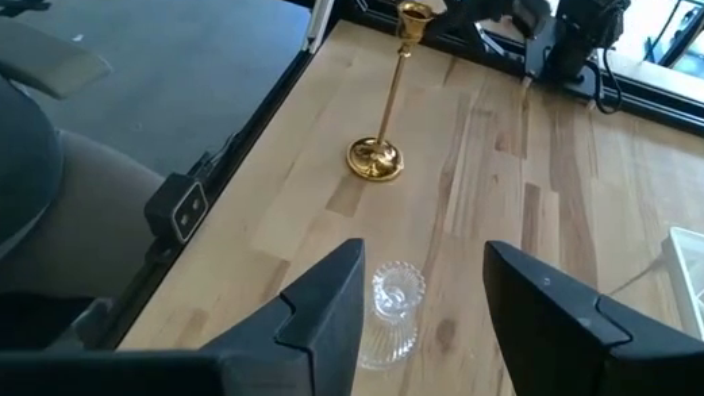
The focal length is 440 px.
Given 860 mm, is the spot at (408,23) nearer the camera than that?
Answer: Yes
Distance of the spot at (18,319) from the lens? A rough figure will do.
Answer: 642 mm
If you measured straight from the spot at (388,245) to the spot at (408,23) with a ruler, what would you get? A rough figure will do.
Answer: 213 mm
